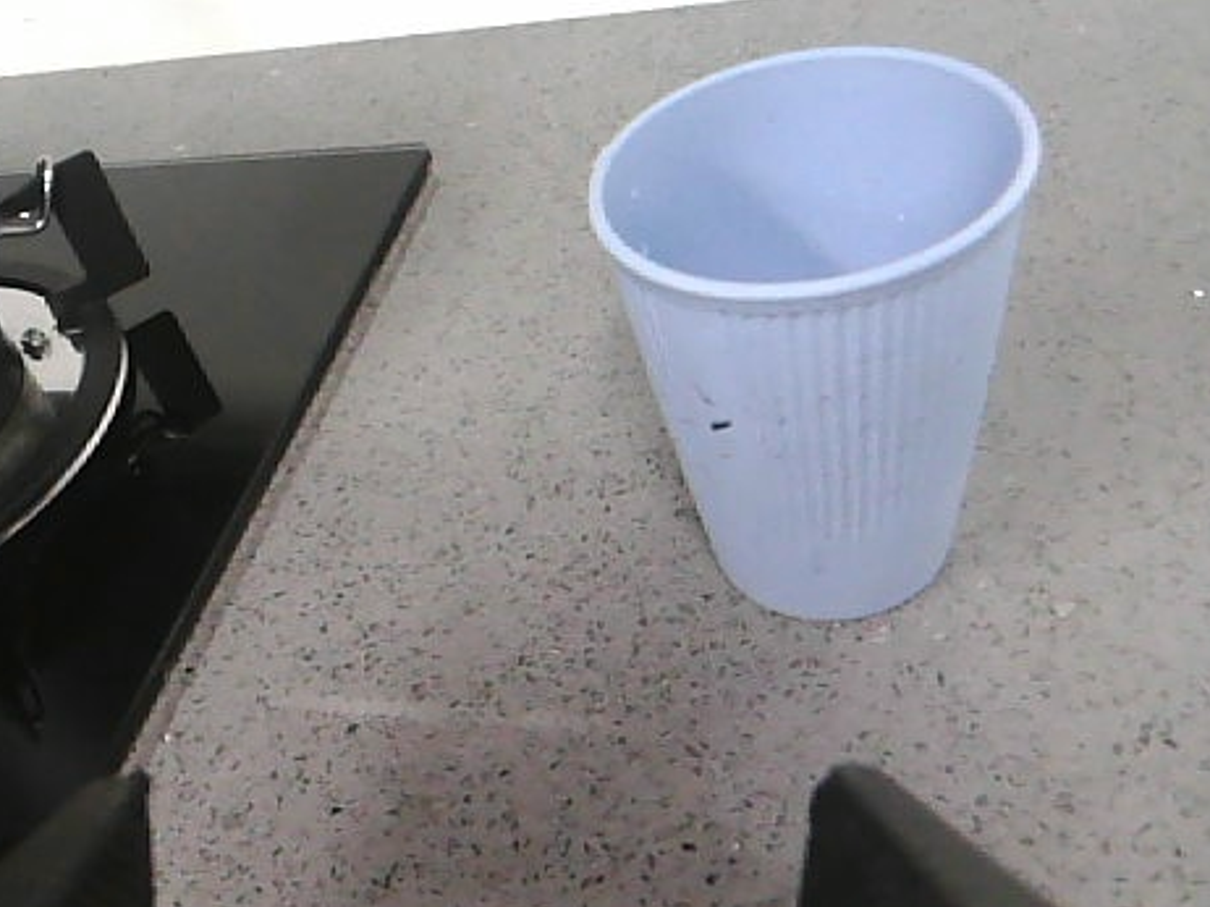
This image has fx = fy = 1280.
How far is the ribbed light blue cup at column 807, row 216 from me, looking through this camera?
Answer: 29.7 centimetres
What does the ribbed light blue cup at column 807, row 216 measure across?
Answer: 7.6 centimetres
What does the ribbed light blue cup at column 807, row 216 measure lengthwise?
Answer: 11.8 centimetres
